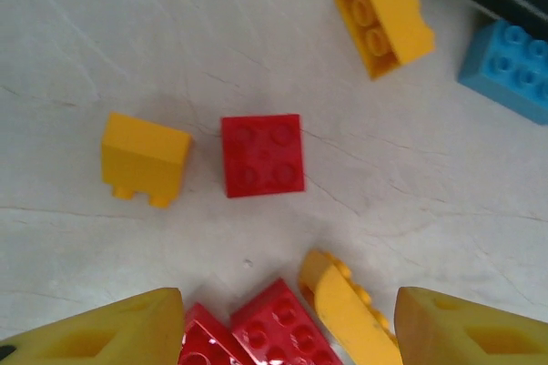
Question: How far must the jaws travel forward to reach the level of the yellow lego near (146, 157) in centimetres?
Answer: About 5.9 cm, forward only.

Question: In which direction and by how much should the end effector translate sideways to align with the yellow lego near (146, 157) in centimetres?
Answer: 5.5 cm left, roughly.

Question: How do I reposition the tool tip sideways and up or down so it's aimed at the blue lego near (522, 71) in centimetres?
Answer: Needs 12.2 cm right and 3.9 cm up to point at the blue lego near (522, 71).

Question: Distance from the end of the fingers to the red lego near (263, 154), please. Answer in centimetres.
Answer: About 6.4 cm from the red lego near (263, 154).

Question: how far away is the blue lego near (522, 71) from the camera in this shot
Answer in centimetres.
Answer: That's 18.3 cm.

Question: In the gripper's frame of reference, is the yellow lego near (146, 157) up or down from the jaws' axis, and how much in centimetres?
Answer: Just 1.7 cm up.

